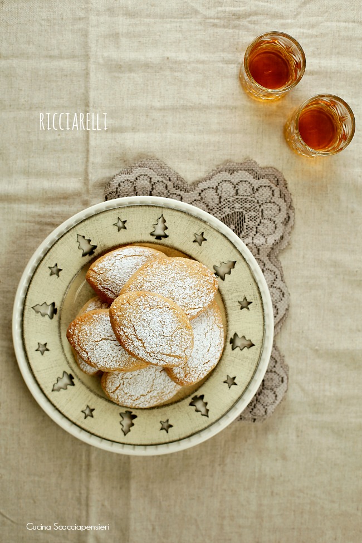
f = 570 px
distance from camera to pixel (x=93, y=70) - 0.505 m
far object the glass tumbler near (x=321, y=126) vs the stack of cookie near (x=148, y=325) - The glass tumbler
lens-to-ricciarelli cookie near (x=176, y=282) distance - 0.445 m
